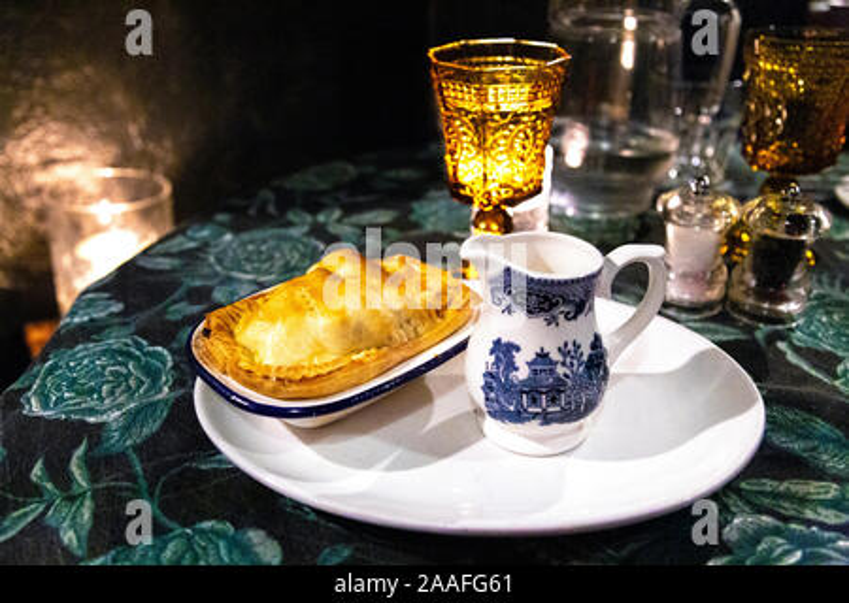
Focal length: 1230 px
> Find the distance between the blue rimmed ceramic dish and the camera.
(1) 59.7 centimeters
(2) 130.7 centimeters
(1)
> I need the actual distance from the baked pie at column 334, row 325 to the blue rimmed ceramic dish at column 327, row 404, not the on-screen one.
(1) 5.1 centimeters
(2) 3.1 centimeters
(1)
> How long is the salt shaker at column 697, row 245 at its longest point?
(1) 5.0 centimeters
(2) 9.1 centimeters
(3) 16.4 centimeters
(4) 2.8 centimeters
(2)
> Need depth of the baked pie from the camera.
(1) 63.1 centimeters
(2) 29.6 centimeters
(1)
> Tell me how long the baked pie is, end to end.
(1) 7.4 centimeters
(2) 14.4 centimeters
(2)
> From where this photo was taken, how far away is the gold ornate glass at column 497, row 121?
(1) 672.9 centimeters
(2) 73.4 centimeters
(3) 153.5 centimeters
(4) 321.4 centimeters
(2)
